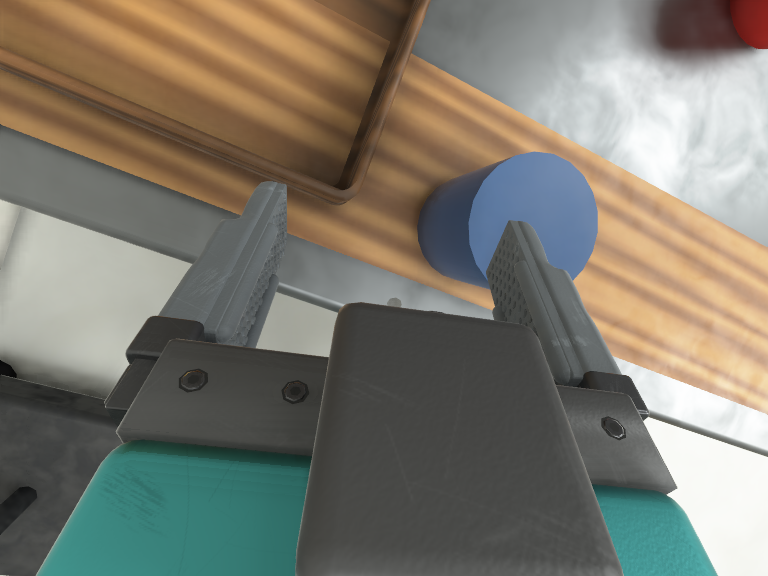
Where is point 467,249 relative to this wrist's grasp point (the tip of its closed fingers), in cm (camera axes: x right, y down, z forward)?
(4.1, 0.2, 5.0)

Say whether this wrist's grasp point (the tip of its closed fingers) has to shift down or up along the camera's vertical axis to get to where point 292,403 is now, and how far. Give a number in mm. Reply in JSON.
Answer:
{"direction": "down", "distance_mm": 43}

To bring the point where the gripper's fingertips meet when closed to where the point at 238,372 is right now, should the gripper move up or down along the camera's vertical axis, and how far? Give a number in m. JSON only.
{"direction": "down", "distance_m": 0.039}

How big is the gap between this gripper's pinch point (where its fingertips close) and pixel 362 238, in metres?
0.125

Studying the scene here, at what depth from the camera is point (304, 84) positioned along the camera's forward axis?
0.842 ft

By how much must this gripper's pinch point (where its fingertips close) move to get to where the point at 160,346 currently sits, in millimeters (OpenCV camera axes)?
(-51, 36, -76)

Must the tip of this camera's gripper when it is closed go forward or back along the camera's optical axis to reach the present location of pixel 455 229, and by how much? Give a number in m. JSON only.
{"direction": "forward", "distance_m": 0.061}

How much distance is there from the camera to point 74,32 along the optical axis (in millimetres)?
225

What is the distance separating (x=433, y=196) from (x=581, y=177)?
0.315 ft

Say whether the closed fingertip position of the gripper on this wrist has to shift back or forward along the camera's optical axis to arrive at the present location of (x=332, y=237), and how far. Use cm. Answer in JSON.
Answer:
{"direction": "forward", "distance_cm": 11.8}

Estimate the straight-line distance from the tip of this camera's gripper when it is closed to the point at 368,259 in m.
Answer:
0.127

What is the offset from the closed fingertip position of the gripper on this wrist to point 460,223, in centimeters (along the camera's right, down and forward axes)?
(3.8, -1.2, 5.3)

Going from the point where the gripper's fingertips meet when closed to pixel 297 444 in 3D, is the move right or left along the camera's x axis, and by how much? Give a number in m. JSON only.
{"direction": "left", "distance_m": 0.018}

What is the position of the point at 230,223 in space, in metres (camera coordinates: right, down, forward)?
(-0.048, -0.020, 0.118)

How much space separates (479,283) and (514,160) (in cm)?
7.2

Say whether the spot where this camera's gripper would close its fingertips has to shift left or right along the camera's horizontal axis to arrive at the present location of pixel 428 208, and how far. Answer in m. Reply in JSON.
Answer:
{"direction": "right", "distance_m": 0.027}

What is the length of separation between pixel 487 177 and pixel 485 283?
0.192ft

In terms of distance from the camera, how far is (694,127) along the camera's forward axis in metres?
0.336

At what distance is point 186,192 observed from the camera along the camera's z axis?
0.820 ft

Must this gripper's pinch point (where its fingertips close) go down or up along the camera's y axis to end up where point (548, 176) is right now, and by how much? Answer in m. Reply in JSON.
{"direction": "up", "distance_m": 0.037}
